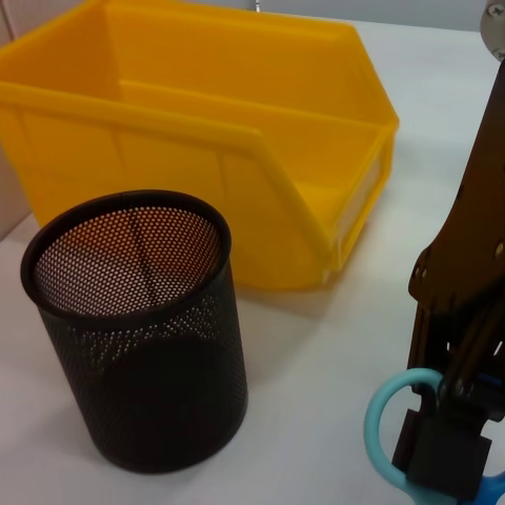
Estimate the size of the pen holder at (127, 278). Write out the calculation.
Real size ≈ 12.9 cm
Edge pixels: (100, 198), (214, 453)
Apparent size = √((214 - 100)² + (453 - 198)²) = 279 px
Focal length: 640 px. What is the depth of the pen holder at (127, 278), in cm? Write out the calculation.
Depth = focal length · real size / apparent size = 640 · 12.9 / 279 = 29.6 cm
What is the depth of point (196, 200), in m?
0.288
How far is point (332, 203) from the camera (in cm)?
45.6
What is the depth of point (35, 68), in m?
0.393
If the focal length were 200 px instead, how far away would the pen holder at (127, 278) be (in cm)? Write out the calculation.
Depth = focal length · real size / apparent size = 200 · 12.9 / 279 = 9.2 cm
